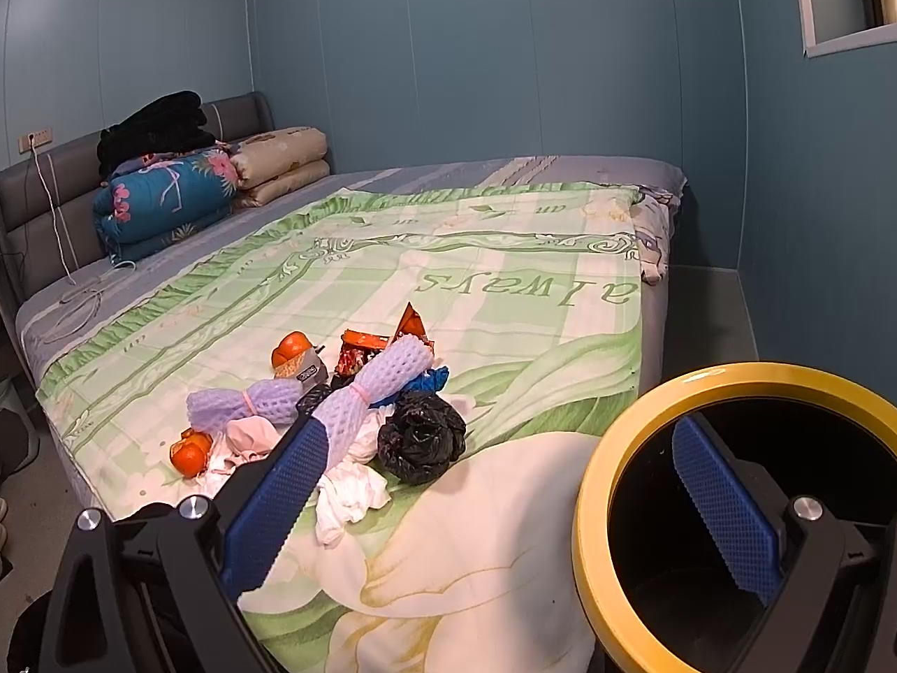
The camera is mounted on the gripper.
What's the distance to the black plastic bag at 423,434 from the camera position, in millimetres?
314mm
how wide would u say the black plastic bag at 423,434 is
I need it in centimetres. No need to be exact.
6cm
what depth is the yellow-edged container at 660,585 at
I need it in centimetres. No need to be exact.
26cm
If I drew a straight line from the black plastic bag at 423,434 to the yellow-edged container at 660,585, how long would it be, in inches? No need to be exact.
9in
